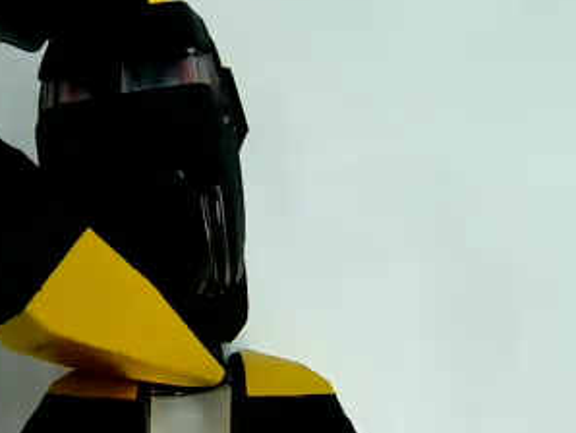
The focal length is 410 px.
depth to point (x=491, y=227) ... 16.8 centimeters.
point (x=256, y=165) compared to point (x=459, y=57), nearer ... Point (x=256, y=165).
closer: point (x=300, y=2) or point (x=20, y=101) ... Point (x=20, y=101).
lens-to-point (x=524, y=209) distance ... 17.5 centimeters.
